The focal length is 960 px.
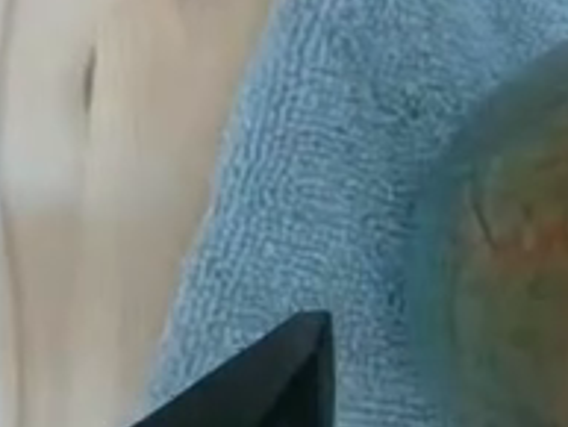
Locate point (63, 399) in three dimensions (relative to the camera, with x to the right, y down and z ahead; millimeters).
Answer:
(-46, 39, 211)

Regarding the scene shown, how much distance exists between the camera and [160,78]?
206 mm

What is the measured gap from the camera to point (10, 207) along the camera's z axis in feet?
0.678

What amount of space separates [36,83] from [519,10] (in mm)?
102

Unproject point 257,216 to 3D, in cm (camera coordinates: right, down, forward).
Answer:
(-0.5, 0.0, 19.1)

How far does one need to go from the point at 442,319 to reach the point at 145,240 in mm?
85

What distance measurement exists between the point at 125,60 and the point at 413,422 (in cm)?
9.6

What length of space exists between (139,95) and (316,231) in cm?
4.9

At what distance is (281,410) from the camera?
3.20 inches

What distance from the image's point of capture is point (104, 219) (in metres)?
0.208

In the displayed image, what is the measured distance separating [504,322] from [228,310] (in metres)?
0.085

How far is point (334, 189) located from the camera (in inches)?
7.53

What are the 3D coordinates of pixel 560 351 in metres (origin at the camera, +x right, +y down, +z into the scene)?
(0.029, 0.015, 0.098)

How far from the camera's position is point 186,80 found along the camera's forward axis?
0.207 m

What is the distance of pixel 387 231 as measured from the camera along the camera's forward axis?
19.2 cm

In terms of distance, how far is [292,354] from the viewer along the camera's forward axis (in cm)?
9.2

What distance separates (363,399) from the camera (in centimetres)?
19.4
